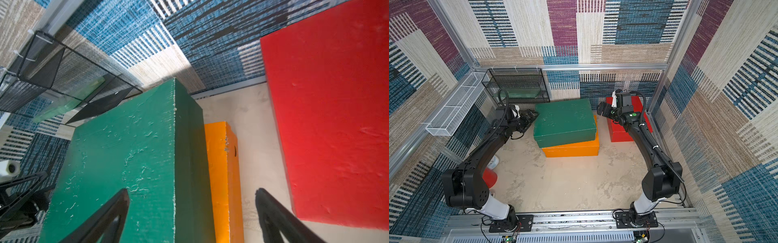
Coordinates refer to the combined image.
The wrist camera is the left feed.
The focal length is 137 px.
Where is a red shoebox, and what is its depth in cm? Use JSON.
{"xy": [333, 126], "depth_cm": 20.3}
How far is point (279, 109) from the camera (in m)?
0.25
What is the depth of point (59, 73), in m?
0.51
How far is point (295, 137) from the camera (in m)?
0.22
